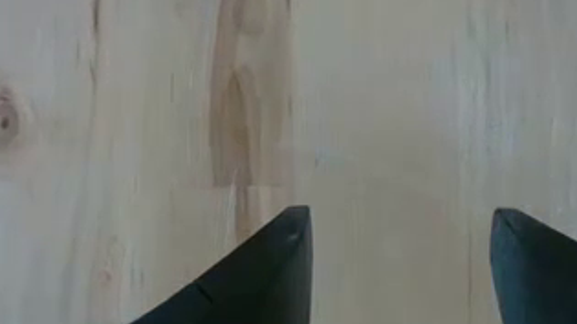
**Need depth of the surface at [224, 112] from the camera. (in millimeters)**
166 mm.

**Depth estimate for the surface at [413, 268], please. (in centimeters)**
15.6 cm.

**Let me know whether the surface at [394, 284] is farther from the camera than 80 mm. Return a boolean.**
True

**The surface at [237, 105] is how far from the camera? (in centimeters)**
16.5 cm.

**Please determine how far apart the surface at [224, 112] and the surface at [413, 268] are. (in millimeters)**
66 mm.

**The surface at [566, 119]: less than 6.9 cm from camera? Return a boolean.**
False

